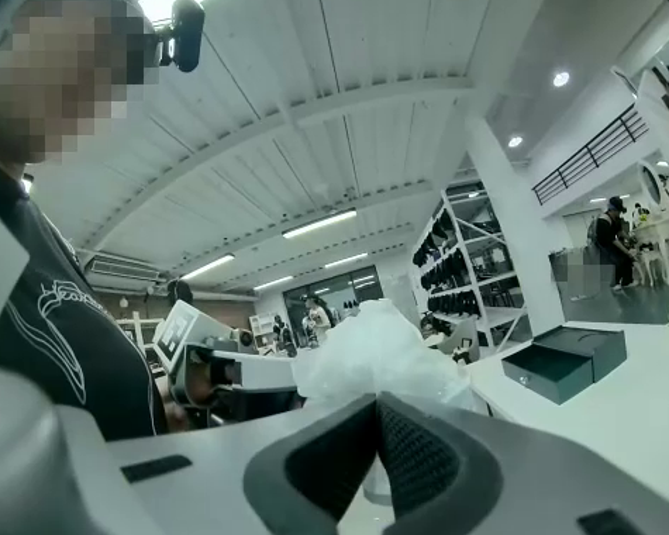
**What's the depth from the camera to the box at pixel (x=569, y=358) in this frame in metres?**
0.29

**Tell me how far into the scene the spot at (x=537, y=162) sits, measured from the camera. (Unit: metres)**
5.12

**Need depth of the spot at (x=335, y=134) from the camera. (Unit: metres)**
2.08

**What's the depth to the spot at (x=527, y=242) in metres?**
1.39

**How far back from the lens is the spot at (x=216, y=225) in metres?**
3.15

